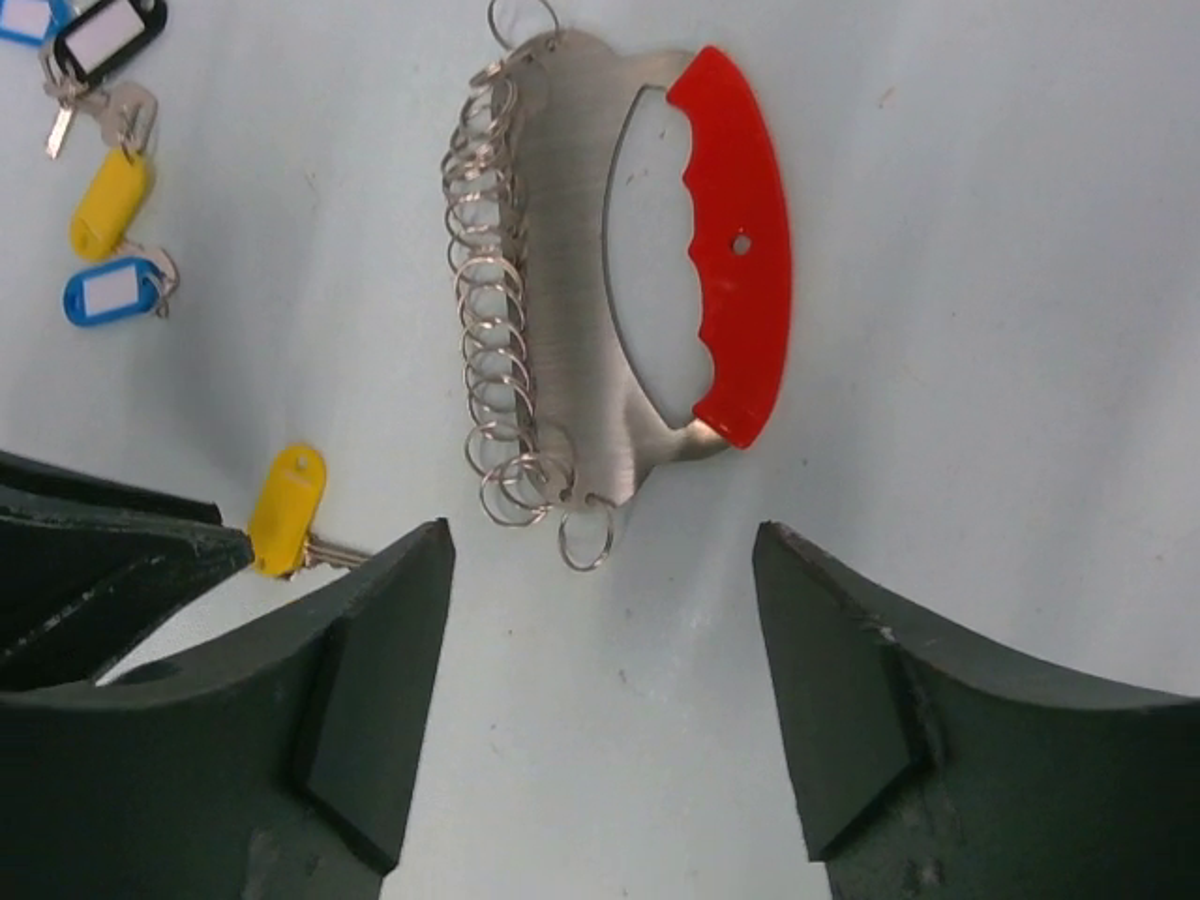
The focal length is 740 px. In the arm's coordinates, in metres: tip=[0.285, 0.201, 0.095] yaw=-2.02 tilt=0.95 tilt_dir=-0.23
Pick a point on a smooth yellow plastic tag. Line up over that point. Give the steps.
Smooth yellow plastic tag: pixel (293, 488)
Spot straight below the gripper: (682, 516)
Offset right in the picture ≈ -0.140 m
Offset up in the picture ≈ 0.009 m
Picture right, in the arm's axes = (cos(yaw), sin(yaw)) = (cos(-2.02), sin(-2.02)) = (-0.434, -0.901)
Picture up, in the arm's axes = (-sin(yaw), cos(yaw)) = (0.901, -0.434)
Move = offset right × picture right + offset up × picture up = -0.140 × (-0.434, -0.901) + 0.009 × (0.901, -0.434) = (0.069, 0.122) m
Goal = tip + move = (0.285, 0.201) + (0.069, 0.122) = (0.354, 0.323) m
Length of the move = √(0.069² + 0.122²) = 0.140 m
Lined up before moving (within 0.02 m)? 0.140 ≥ 0.02, so no
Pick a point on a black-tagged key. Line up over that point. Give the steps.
Black-tagged key: pixel (94, 51)
Spot straight below the gripper: (682, 516)
Offset right in the picture ≈ -0.220 m
Offset up in the picture ≈ 0.175 m
Picture right, in the arm's axes = (cos(yaw), sin(yaw)) = (cos(-2.02), sin(-2.02)) = (-0.434, -0.901)
Picture up, in the arm's axes = (-sin(yaw), cos(yaw)) = (0.901, -0.434)
Move = offset right × picture right + offset up × picture up = -0.220 × (-0.434, -0.901) + 0.175 × (0.901, -0.434) = (0.253, 0.122) m
Goal = tip + move = (0.285, 0.201) + (0.253, 0.122) = (0.538, 0.323) m
Length of the move = √(0.253² + 0.122²) = 0.281 m
Lined up before moving (within 0.02 m)? 0.281 ≥ 0.02, so no
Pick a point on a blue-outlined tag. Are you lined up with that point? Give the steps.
Blue-outlined tag: pixel (122, 289)
Spot straight below the gripper: (682, 516)
Offset right in the picture ≈ -0.214 m
Offset up in the picture ≈ 0.085 m
Picture right, in the arm's axes = (cos(yaw), sin(yaw)) = (cos(-2.02), sin(-2.02)) = (-0.434, -0.901)
Picture up, in the arm's axes = (-sin(yaw), cos(yaw)) = (0.901, -0.434)
Move = offset right × picture right + offset up × picture up = -0.214 × (-0.434, -0.901) + 0.085 × (0.901, -0.434) = (0.169, 0.156) m
Goal = tip + move = (0.285, 0.201) + (0.169, 0.156) = (0.454, 0.357) m
Length of the move = √(0.169² + 0.156²) = 0.230 m
Lined up (within 0.02 m)? 0.230 ≥ 0.02, so no
